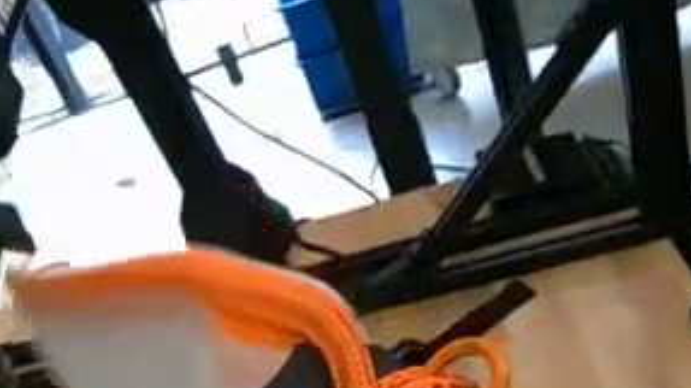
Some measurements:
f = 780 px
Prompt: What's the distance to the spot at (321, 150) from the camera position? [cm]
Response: About 271.3 cm.

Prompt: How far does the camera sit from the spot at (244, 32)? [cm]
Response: About 333.4 cm.

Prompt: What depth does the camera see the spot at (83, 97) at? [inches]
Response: About 140.1 in.

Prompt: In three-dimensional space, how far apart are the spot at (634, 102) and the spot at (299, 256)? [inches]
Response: About 14.1 in.

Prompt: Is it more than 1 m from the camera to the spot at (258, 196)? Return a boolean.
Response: False

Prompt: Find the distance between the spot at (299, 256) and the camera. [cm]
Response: About 82.2 cm.

